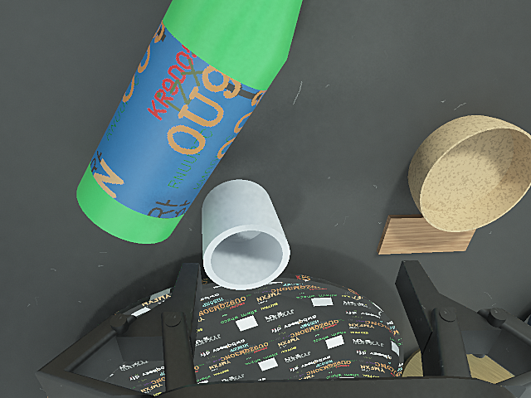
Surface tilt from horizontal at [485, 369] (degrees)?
90°

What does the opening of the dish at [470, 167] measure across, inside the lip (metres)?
0.06 m

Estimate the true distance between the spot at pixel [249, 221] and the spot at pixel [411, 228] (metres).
0.12 m

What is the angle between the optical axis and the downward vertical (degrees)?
36°

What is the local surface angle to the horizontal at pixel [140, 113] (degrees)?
46°

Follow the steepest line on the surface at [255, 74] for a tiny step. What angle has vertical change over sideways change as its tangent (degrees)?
28°

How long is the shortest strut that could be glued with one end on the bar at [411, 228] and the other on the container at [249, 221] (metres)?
0.07 m

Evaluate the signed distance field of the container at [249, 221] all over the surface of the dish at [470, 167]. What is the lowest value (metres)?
0.07 m

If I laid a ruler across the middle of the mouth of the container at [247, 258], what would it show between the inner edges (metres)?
0.03 m

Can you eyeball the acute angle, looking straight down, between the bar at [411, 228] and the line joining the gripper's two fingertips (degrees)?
5°

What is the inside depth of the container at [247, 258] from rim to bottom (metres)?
0.03 m

